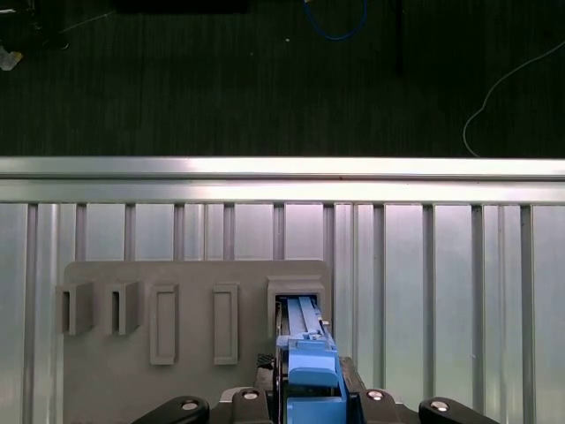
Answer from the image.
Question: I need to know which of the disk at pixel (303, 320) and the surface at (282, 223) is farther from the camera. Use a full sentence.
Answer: In terms of distance to the camera, between the disk at pixel (303, 320) and the surface at (282, 223) the larger belongs to the surface at (282, 223).

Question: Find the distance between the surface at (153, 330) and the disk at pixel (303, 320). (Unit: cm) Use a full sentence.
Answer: The vector from the surface at (153, 330) to the disk at pixel (303, 320) has a length of 13.4 centimeters.

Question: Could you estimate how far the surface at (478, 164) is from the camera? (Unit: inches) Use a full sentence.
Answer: The estimated depth of the surface at (478, 164) from the camera is 10.9 inches.

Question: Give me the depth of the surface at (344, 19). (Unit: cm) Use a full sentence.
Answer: In camera coordinates, the surface at (344, 19) has a depth of 112.0 centimeters.

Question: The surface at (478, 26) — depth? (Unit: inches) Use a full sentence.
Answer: Seen from the camera, the surface at (478, 26) lies at a depth of 44.1 inches.

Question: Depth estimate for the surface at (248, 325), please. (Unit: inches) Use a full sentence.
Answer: The surface at (248, 325) appears at a camera distance of 10.4 inches.

